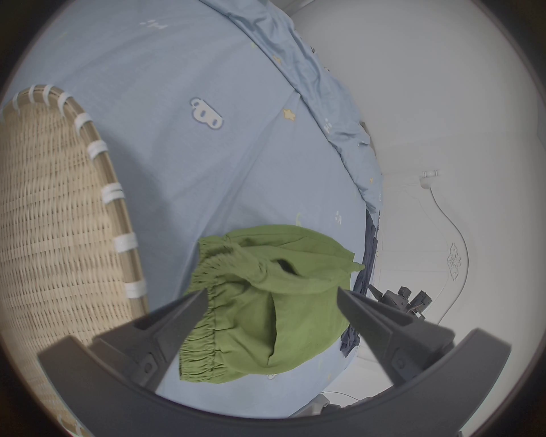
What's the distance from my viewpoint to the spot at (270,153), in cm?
It's about 23.1 centimetres away.
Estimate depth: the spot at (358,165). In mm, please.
Approximately 515 millimetres.
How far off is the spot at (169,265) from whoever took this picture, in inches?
Looks like 4.9 inches.
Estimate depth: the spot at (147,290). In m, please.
About 0.104 metres.
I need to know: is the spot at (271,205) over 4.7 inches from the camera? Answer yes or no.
Yes
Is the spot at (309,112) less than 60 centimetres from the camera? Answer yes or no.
Yes
